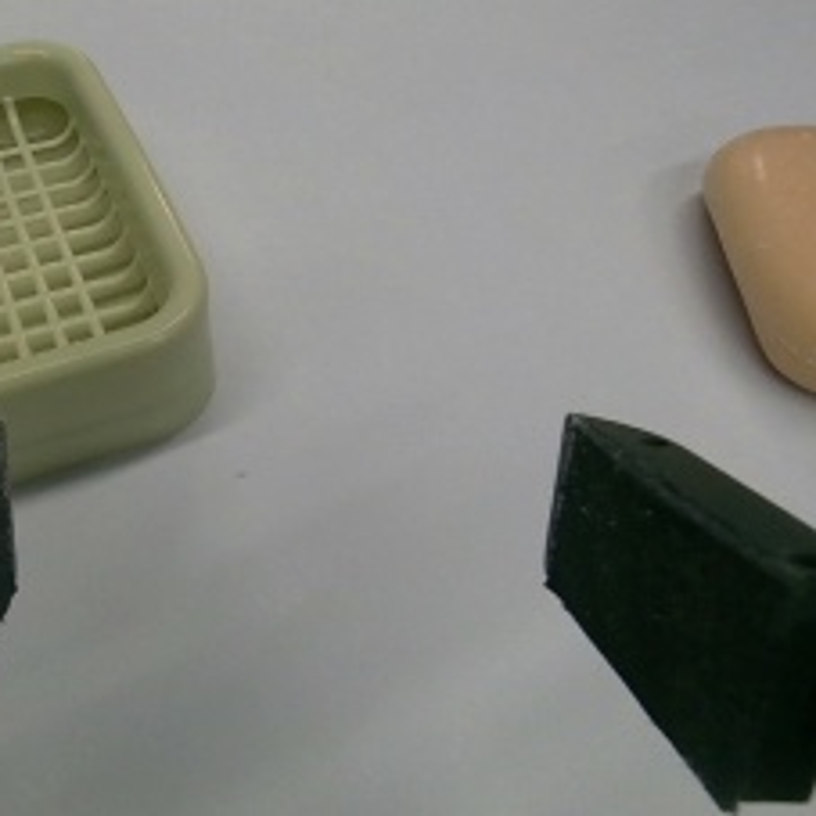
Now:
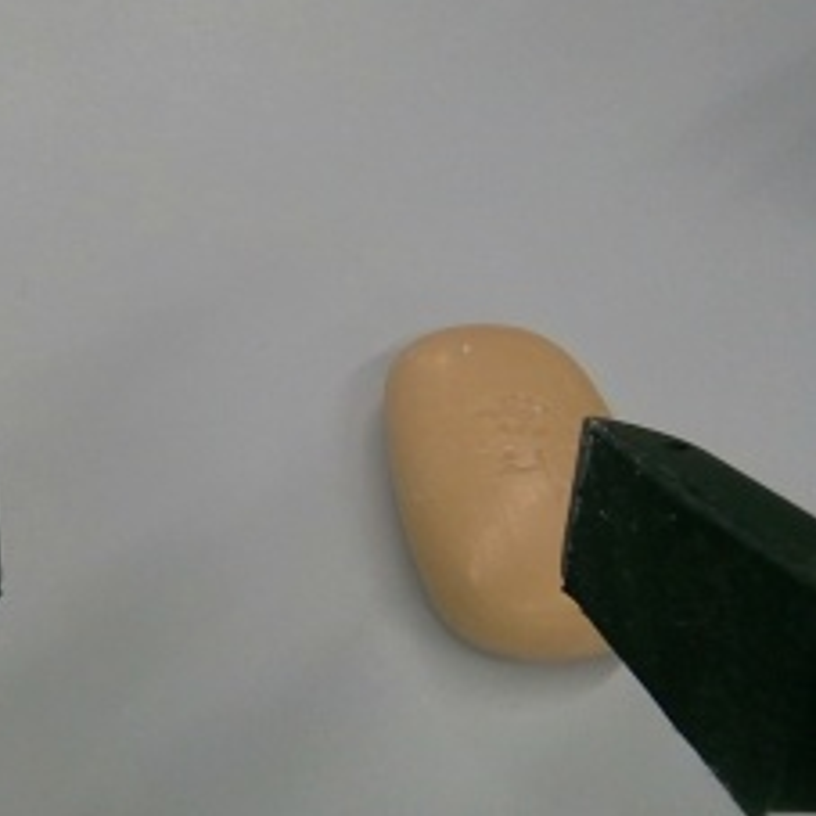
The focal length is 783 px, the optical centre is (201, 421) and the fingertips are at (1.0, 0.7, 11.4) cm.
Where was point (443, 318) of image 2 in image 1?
[753, 121]
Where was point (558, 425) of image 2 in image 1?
out of view
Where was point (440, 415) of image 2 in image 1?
[778, 186]
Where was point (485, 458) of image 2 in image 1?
out of view
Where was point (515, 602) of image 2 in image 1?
out of view
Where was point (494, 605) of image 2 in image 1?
out of view
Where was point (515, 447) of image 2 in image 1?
out of view
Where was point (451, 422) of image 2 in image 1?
[793, 190]
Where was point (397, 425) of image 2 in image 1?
[728, 199]
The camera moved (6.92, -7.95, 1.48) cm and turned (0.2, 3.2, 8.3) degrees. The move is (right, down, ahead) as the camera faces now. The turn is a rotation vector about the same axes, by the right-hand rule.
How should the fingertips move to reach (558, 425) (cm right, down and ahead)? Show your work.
Same point in image 1: out of view, so can't triangulate
Estimated depth ≈ 18.7 cm
Right of the camera = (x − centre x) × depth ÷ focal length = (558 − 201) × 18.7 ÷ 783 = 8.5 cm
Down from the camera = (y − centre y) × depth ÷ focal length = (425 − 421) × 18.7 ÷ 783 = 0.1 cm
From the fingertips = (right, down, depth) − fingertips = (8.5, 0.1, 18.7) − (1.0, 0.7, 11.4) = (7.5, -0.6, 7.3) cm
Between the fingers? no
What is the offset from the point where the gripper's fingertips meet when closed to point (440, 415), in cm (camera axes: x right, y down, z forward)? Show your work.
Same point in image 1: (778, 186)
Lens distortion: small
With the camera's turn undone = (778, 186) rotated by (-0.2, -3.2, -8.3) degrees = (675, 123)
Parallax in y = 123 − 415 = -292 px
Pixels from centre = 123 − 421 = -298 px
Depth = (focal length × move down − pixels from centre × move ahead) ÷ parallax = (783 × (-7.95) − (-298) × 1.48) ÷ (-292) = (-6224.85 − (-441.04)) ÷ (-292) = -5783.81 ÷ (-292) = 19.8 cm
Right of the camera = (x − centre x) × depth ÷ focal length = (440 − 201) × 19.8 ÷ 783 = 6.0 cm
Down from the camera = (y − centre y) × depth ÷ focal length = (415 − 421) × 19.8 ÷ 783 = -0.2 cm
From the fingertips = (right, down, depth) − fingertips = (6.0, -0.2, 19.8) − (1.0, 0.7, 11.4) = (5.0, -0.9, 8.4) cm
Between the fingers? no
